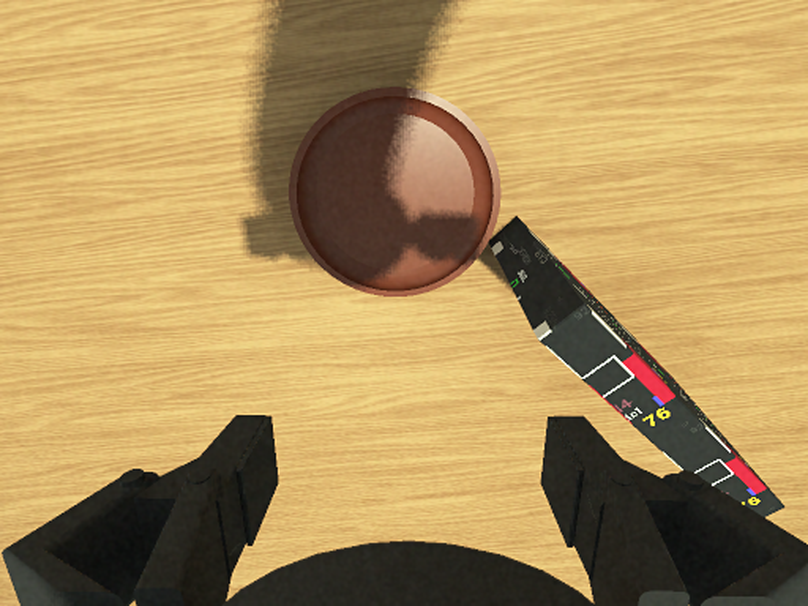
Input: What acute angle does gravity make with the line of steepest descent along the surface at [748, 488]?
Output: about 89°
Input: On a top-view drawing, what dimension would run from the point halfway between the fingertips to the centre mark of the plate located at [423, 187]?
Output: about 1.9 centimetres
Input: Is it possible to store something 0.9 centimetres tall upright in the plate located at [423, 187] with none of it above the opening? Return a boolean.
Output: true
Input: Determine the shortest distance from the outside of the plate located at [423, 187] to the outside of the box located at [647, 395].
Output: about 0.5 centimetres
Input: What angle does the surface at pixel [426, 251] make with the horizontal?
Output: about 0°
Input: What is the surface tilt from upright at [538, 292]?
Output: about 0°
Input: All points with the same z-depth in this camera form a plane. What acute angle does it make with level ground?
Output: about 29°
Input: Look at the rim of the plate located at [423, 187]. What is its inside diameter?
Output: about 12.8 centimetres
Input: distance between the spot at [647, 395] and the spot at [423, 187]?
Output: about 18.1 centimetres
